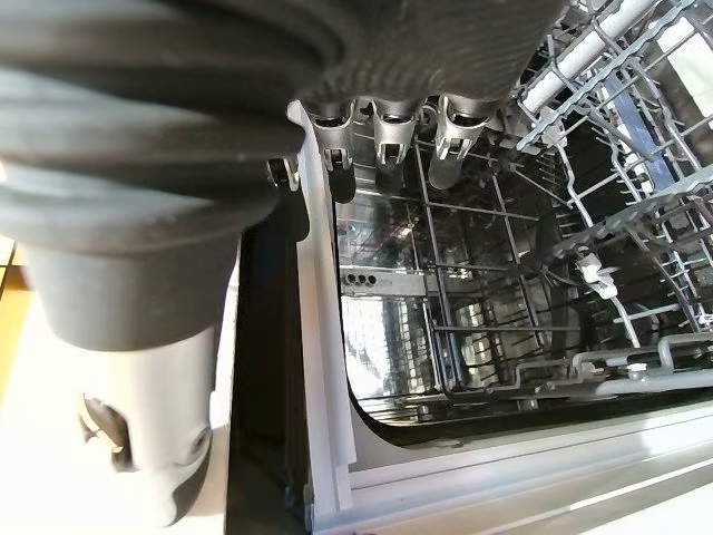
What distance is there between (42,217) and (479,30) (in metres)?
0.07

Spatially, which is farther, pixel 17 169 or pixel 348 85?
pixel 348 85

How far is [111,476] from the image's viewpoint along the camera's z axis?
0.07 meters

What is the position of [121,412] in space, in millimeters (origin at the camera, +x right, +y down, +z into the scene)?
(-40, 24, 65)

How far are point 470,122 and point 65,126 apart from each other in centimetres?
12.7

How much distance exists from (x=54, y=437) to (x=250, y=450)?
0.06m

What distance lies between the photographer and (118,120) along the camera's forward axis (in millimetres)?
43

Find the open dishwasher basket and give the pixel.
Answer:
(491, 302)

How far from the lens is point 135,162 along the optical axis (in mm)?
46

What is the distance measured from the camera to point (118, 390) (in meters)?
0.06

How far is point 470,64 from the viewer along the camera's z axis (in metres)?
0.07

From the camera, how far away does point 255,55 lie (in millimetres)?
47

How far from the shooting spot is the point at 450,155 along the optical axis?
163 millimetres

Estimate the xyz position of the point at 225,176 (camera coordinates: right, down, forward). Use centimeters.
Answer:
(-1.7, -1.6, 5.3)

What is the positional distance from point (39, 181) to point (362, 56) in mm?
51

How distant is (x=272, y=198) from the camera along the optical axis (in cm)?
6.0
